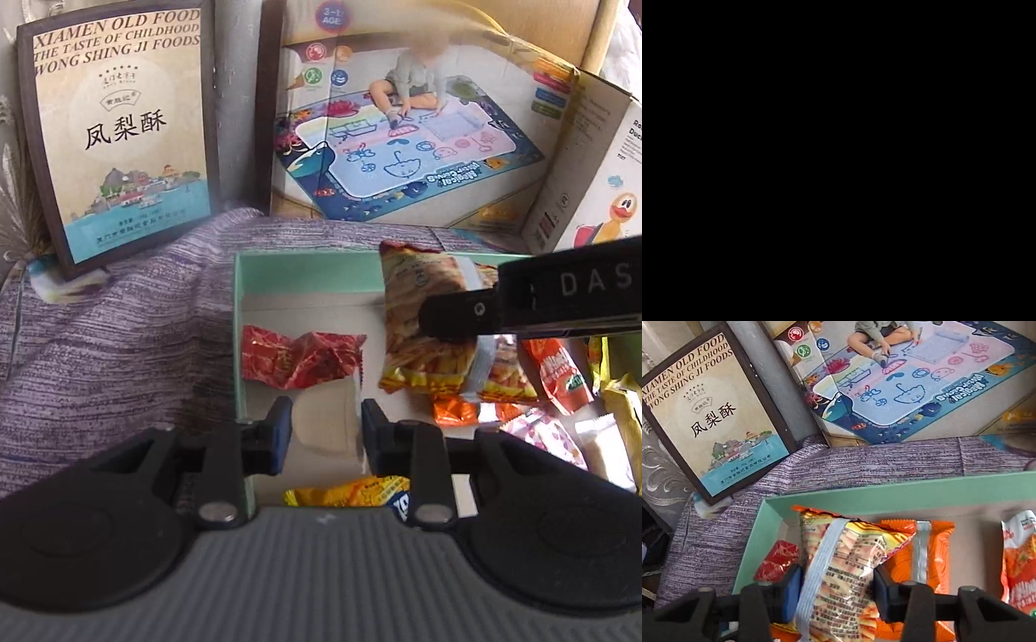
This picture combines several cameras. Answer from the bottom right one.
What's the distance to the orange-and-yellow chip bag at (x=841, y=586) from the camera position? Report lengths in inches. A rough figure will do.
5 in, roughly.
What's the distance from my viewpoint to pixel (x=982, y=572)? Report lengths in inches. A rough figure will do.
I'd say 8 in.
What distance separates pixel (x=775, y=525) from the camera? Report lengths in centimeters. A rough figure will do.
The camera is 29 cm from pixel (x=775, y=525).
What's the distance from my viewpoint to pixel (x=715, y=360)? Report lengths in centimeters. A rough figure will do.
Approximately 30 cm.
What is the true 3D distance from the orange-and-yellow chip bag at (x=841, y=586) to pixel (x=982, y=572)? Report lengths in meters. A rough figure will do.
0.15 m or so.
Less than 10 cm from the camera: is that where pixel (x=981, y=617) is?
Yes
